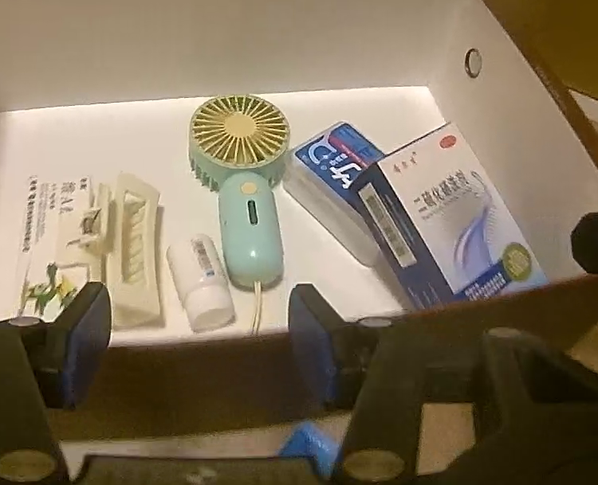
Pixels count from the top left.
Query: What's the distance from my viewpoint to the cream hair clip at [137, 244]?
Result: 31 cm
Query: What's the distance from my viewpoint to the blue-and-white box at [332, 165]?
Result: 36 cm
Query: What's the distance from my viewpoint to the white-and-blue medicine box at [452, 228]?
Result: 30 cm
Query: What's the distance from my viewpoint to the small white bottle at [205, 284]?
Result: 31 cm
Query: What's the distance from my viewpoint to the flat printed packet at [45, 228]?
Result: 31 cm
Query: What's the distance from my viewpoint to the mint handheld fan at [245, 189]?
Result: 34 cm
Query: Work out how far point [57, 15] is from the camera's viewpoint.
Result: 33 cm
